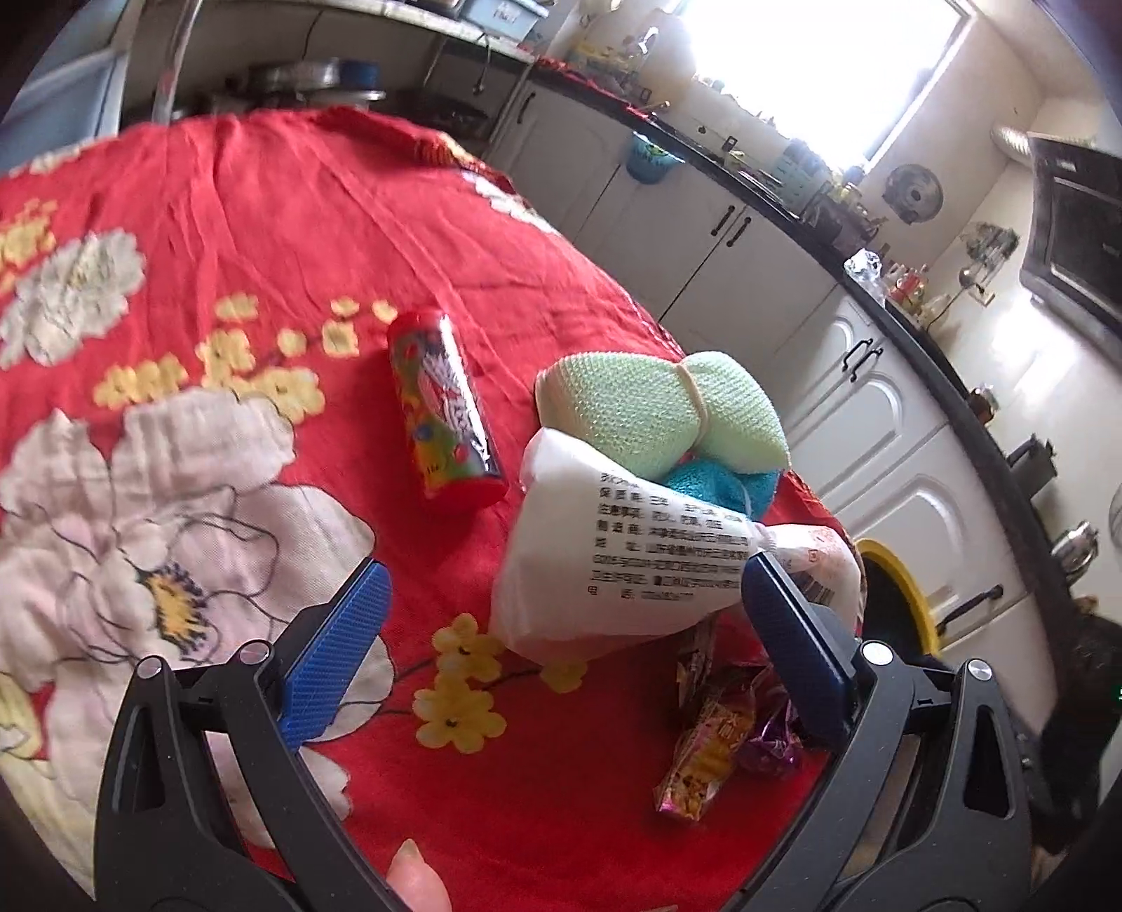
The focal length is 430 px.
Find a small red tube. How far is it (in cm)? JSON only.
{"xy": [449, 441], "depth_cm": 14.8}
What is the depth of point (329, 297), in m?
0.19
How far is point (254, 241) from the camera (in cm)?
18.2
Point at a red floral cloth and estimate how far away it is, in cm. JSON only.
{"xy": [274, 226], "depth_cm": 19.9}
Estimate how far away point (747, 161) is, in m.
1.43
